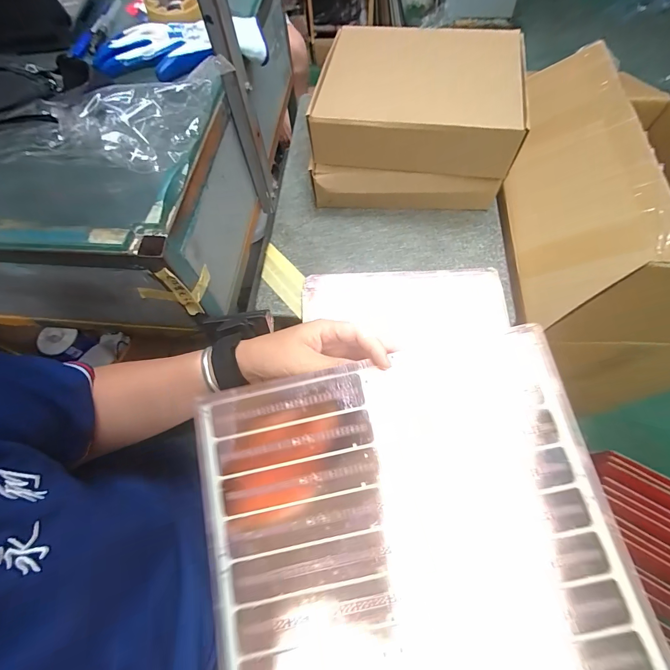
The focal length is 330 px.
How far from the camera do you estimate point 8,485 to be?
0.194m

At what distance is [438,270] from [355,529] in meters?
0.427

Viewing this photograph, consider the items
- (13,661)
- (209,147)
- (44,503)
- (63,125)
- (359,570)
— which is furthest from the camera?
(209,147)

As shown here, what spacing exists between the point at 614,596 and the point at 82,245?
0.519m

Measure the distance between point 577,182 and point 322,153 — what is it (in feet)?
1.417

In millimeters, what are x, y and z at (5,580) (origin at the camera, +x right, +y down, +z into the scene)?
(-171, 128, 173)

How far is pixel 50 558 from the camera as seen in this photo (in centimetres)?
19.3

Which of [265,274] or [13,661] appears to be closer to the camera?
[13,661]

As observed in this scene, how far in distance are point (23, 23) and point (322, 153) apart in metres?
0.427

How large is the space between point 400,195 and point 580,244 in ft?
0.980

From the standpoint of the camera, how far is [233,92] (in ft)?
1.355

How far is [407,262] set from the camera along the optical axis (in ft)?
1.888

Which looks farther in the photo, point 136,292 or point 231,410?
point 136,292

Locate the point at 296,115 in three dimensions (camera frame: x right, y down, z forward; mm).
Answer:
(-87, -499, 754)

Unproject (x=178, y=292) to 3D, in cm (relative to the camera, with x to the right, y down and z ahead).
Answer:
(-17.1, -4.7, 36.2)

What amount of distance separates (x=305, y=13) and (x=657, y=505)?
2.245m

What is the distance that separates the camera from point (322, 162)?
1.892 ft

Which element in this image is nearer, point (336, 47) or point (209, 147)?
point (209, 147)

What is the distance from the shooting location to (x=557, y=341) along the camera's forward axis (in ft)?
1.684

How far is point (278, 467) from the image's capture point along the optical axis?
282 millimetres

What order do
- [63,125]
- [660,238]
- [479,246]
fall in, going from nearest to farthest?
[63,125] → [660,238] → [479,246]

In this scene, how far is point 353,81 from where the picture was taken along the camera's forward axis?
0.672 meters

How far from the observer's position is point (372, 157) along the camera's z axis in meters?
0.547
